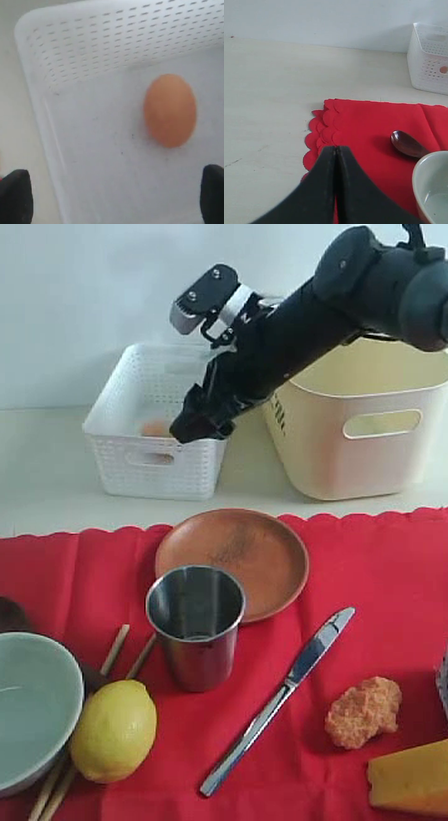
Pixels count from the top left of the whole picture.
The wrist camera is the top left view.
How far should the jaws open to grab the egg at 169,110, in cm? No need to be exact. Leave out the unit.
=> 4
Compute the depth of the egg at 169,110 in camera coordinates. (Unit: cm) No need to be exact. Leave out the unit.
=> 22
